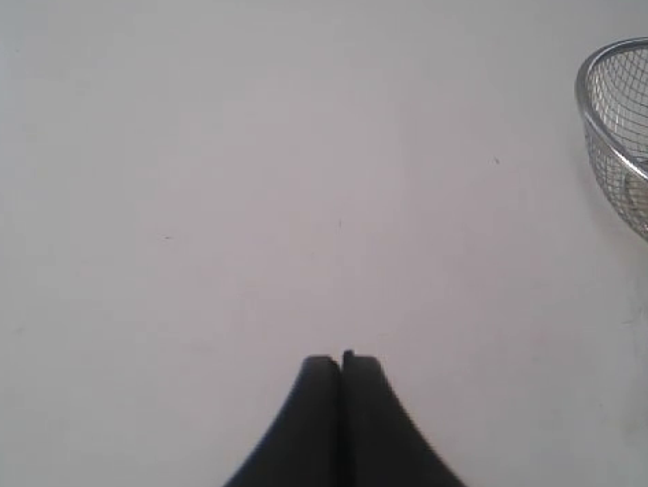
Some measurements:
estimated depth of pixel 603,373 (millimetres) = 307
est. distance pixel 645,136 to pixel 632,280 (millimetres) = 134
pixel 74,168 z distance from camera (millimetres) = 362
